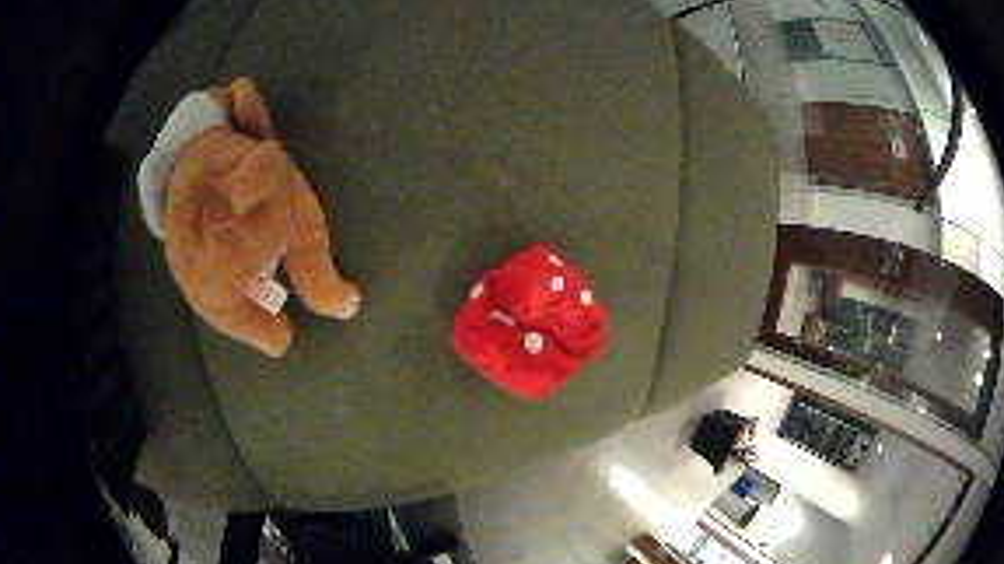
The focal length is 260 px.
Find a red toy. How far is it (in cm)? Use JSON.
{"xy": [533, 320], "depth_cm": 18.7}
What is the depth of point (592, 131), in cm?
23.2
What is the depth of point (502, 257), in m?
0.226
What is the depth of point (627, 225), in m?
0.287
